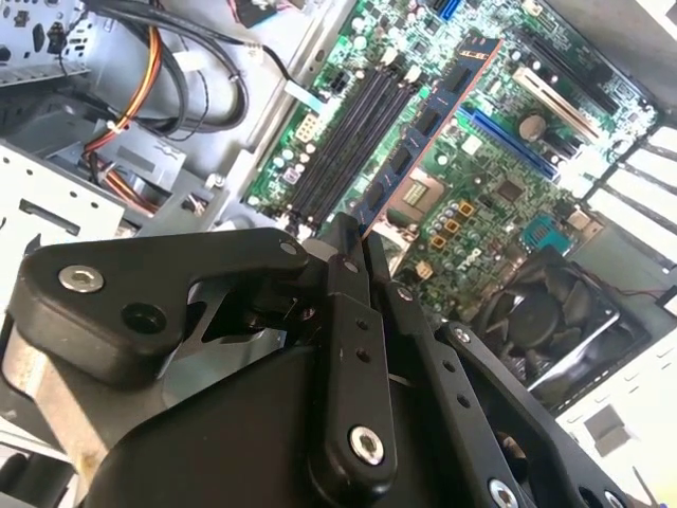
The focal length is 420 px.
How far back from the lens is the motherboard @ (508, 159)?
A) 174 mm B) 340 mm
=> B
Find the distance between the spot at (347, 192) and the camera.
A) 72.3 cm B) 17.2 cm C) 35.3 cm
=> C
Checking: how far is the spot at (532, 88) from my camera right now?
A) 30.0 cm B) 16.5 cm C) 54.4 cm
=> A
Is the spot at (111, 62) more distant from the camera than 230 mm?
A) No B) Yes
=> B
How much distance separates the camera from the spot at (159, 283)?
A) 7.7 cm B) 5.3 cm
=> A
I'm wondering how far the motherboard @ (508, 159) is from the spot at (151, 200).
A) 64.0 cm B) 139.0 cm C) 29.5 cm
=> C
